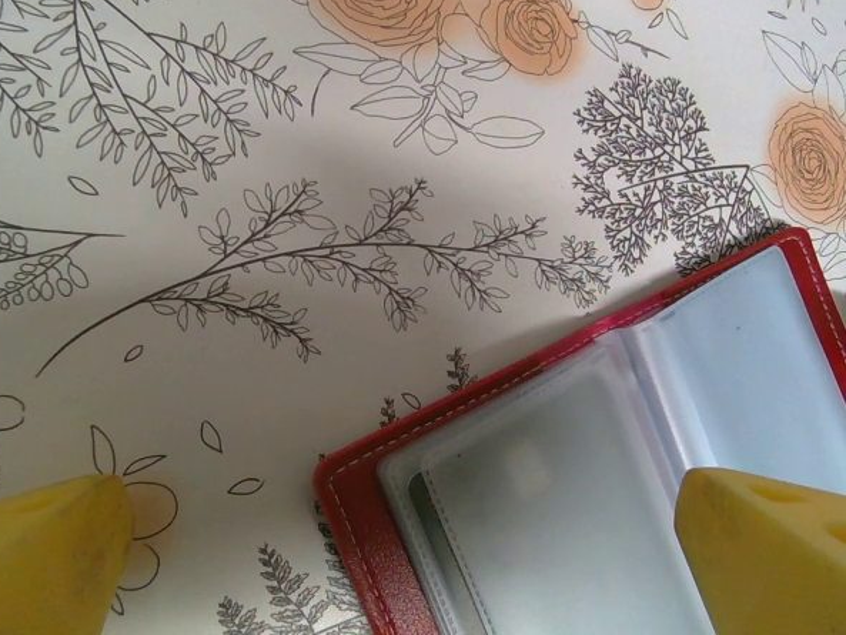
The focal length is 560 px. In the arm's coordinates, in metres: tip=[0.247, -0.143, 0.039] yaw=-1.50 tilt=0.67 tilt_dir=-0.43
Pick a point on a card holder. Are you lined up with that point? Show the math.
Card holder: pixel (361, 512)
Spot straight below the gripper: (370, 475)
Gap right in the image ≈ -0.001 m
Gap up in the image ≈ -0.007 m
Image right, in the arm's axes = (cos(yaw), sin(yaw)) = (cos(-1.50), sin(-1.50)) = (0.071, -0.997)
Image up, in the arm's axes = (-sin(yaw), cos(yaw)) = (0.997, 0.071)
Move = gap right × image right + gap up × image up = -0.001 × (0.071, -0.997) + (-0.007) × (0.997, 0.071) = (-0.007, 0.001) m
Target = tip + move = (0.247, -0.143) + (-0.007, 0.001) = (0.240, -0.142) m
Distance to move = √((-0.007)² + 0.001²) = 0.007 m
Lined up (within 0.02 m)? 0.007 < 0.02, so yes
